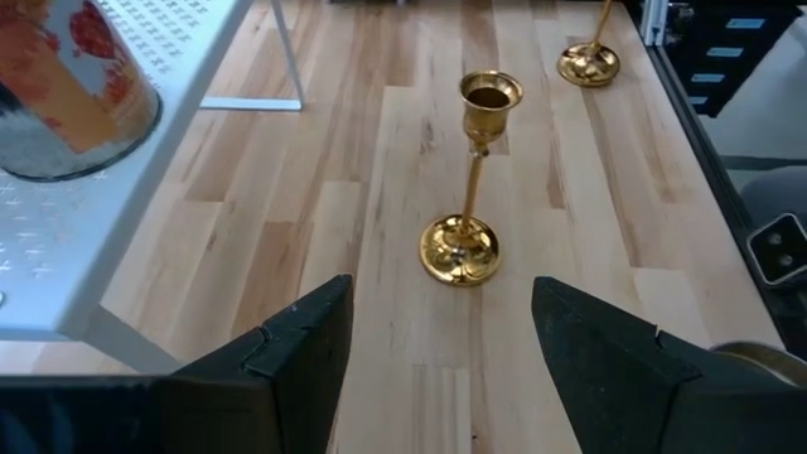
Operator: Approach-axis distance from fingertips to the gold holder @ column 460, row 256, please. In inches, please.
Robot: Around 8 inches forward.
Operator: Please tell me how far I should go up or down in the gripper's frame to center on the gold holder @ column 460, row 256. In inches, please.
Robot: The gripper should go 3 inches down.
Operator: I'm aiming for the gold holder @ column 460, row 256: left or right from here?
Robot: Going by the photo, right.
